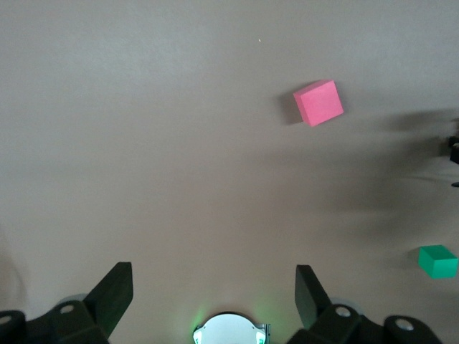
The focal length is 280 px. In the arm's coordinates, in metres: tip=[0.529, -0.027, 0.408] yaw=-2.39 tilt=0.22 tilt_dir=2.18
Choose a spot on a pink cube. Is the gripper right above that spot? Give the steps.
Pink cube: pixel (318, 100)
Where the gripper would land: (232, 143)
Gap right in the image ≈ 0.149 m
Gap up in the image ≈ 0.084 m
Image right, in the arm's axes = (cos(yaw), sin(yaw)) = (cos(-2.39), sin(-2.39)) = (-0.731, -0.683)
Image up, in the arm's axes = (-sin(yaw), cos(yaw)) = (0.683, -0.731)
Move = gap right * image right + gap up * image up = 0.149 * (-0.731, -0.683) + 0.084 * (0.683, -0.731) = (-0.052, -0.163) m
Goal = tip + move = (0.529, -0.027) + (-0.052, -0.163) = (0.477, -0.190) m
Distance to move = sqrt((-0.052)^2 + (-0.163)^2) = 0.171 m
Lined up (within 0.02 m)? 0.171 >= 0.02, so no
